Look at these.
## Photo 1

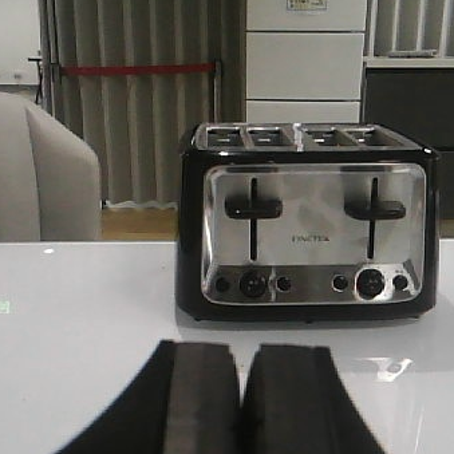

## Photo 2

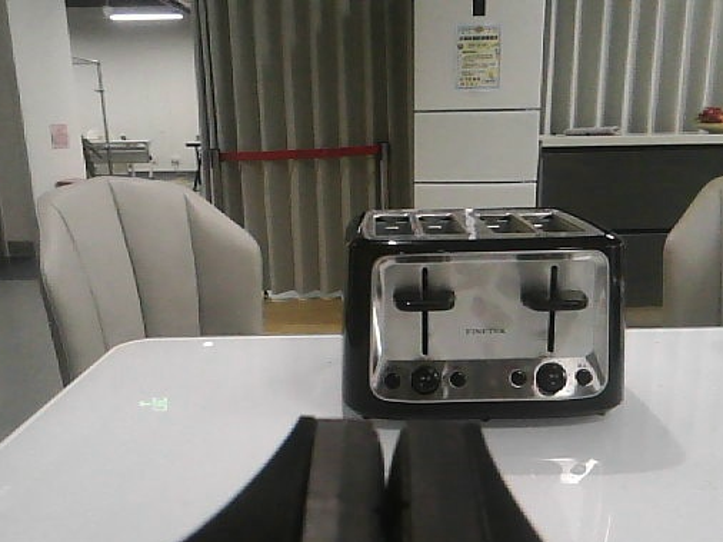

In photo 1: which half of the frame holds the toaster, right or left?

right

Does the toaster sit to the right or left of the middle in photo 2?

right

